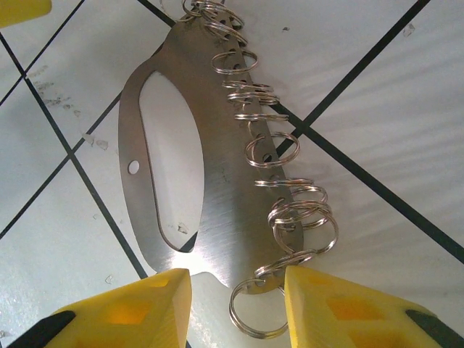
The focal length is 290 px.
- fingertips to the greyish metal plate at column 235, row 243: 1.1 inches
